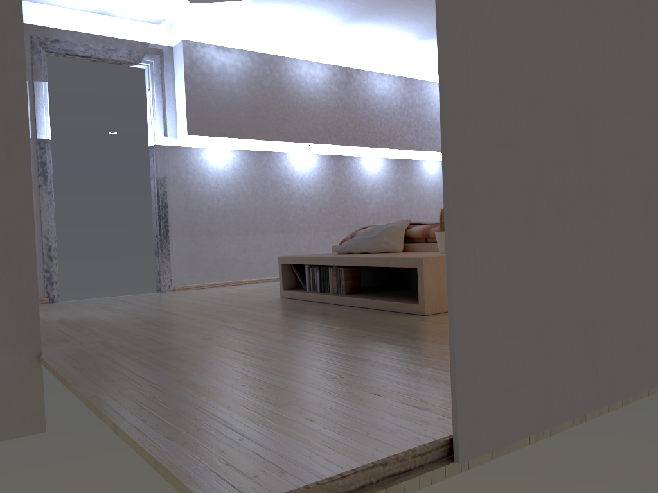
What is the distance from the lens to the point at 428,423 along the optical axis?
51.7 inches

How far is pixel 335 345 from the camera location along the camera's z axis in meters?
2.30

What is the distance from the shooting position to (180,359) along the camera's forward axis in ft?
7.09

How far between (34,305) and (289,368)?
3.90 ft

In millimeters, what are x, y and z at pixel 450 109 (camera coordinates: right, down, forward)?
(229, -258, 1073)

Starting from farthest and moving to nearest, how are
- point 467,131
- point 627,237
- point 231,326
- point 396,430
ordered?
point 231,326 > point 627,237 > point 396,430 > point 467,131

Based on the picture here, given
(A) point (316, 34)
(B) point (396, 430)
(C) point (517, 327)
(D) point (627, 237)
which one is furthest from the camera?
(A) point (316, 34)

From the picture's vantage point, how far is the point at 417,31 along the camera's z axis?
554 cm

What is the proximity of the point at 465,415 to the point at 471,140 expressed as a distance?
0.53m

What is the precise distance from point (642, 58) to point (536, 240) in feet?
2.20

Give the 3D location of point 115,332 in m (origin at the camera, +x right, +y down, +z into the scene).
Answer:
(-1.08, 0.44, 2.89)

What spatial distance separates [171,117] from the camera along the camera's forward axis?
5.12 metres

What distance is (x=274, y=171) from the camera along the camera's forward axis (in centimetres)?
574

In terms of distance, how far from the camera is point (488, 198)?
1.13 meters

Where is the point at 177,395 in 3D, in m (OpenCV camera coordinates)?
(-0.44, 0.43, 1.66)

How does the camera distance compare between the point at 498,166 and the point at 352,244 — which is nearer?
the point at 498,166

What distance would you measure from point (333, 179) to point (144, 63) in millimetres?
2224

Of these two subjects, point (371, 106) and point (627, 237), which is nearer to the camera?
point (627, 237)

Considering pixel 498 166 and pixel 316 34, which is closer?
pixel 498 166

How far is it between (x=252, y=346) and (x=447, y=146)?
5.02 feet

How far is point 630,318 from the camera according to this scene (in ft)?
4.75

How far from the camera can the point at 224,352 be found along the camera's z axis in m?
2.26

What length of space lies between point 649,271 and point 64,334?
265 centimetres
